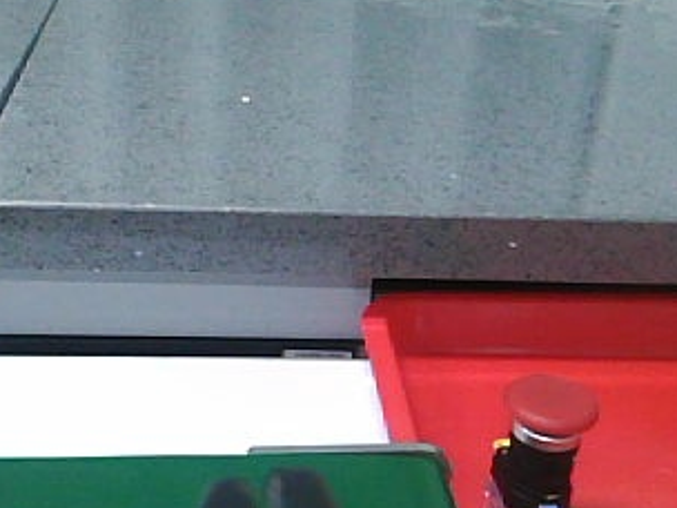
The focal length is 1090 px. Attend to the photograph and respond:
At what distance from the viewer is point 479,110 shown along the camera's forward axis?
0.720m

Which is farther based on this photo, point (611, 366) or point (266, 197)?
point (611, 366)

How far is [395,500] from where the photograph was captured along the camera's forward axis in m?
0.411

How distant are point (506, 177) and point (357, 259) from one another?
0.346ft

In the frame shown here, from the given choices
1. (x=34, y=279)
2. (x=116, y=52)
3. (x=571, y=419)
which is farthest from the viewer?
(x=116, y=52)

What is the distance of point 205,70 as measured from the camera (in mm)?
755

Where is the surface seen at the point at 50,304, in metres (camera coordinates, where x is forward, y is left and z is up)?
(0.593, 0.159, -0.028)

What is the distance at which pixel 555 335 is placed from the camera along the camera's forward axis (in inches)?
24.53

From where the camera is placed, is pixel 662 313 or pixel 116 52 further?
pixel 116 52

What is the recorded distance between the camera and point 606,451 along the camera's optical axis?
0.561 meters

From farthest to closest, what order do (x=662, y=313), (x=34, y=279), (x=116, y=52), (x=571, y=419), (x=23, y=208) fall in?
(x=116, y=52) → (x=662, y=313) → (x=34, y=279) → (x=23, y=208) → (x=571, y=419)

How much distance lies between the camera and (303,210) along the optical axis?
0.567 m

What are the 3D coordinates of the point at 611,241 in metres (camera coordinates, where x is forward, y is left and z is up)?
(0.588, -0.142, 0.006)

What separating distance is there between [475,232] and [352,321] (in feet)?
0.292

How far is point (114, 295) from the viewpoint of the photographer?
594mm

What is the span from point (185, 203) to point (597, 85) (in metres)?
0.349

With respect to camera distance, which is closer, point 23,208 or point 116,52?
point 23,208

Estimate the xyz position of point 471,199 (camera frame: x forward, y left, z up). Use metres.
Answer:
(0.593, -0.070, 0.029)

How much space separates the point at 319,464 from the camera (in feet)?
1.390

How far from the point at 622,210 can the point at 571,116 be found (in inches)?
5.57

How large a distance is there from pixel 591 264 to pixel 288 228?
0.532ft

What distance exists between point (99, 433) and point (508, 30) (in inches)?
20.13

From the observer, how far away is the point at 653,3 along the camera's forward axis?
993mm
